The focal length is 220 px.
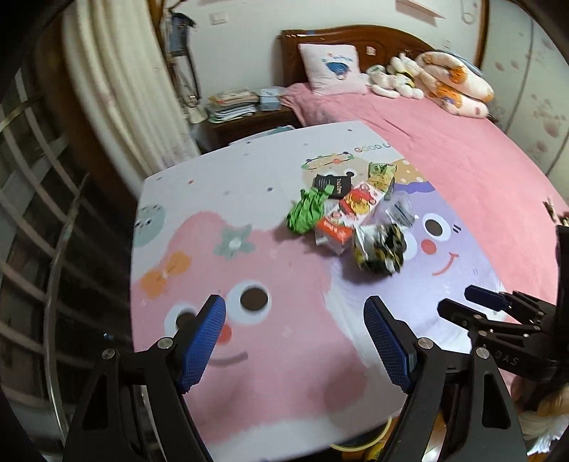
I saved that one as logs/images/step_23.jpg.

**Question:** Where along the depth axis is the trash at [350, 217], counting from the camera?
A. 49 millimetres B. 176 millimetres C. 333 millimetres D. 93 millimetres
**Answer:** C.

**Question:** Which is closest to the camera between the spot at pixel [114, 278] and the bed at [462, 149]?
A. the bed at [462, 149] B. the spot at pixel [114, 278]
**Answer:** B.

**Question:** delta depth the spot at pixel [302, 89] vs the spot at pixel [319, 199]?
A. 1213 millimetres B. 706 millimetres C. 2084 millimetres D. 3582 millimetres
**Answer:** B.

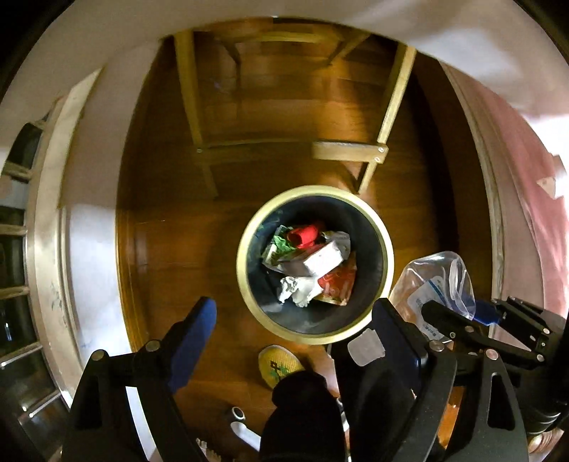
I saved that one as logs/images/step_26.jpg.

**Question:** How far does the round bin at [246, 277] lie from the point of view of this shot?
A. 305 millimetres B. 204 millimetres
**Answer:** A.

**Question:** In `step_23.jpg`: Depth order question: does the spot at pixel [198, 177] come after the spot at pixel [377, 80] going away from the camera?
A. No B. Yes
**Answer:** A.

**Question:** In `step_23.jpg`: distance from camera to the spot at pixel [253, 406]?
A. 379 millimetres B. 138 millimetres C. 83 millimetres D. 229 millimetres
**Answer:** D.

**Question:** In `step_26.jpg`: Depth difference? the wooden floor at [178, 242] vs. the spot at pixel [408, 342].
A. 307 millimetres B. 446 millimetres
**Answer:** B.

